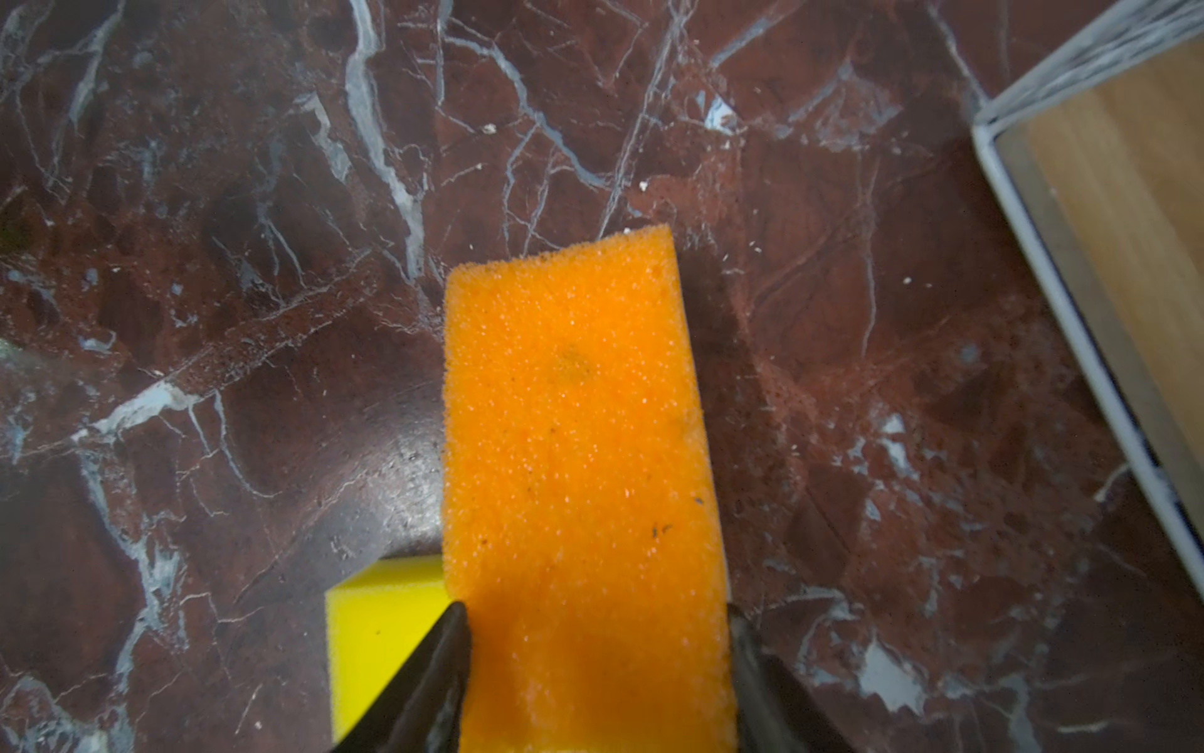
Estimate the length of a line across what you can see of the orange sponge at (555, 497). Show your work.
Physical span ≈ 6.4 cm
Edges: (442, 505), (713, 488)
Span in the image = √((713 − 442)² + (505 − 488)²) = 272 px
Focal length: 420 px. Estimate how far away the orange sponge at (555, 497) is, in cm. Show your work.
Distance from the camera = focal length × physical span ÷ span in the image = 420 × 6.4 ÷ 272 = 9.9 cm
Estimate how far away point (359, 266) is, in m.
0.15
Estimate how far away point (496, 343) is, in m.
0.12
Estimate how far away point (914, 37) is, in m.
0.14
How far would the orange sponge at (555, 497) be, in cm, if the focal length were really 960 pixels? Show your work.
Distance from the camera = focal length × physical span ÷ span in the image = 960 × 6.4 ÷ 272 = 22.6 cm
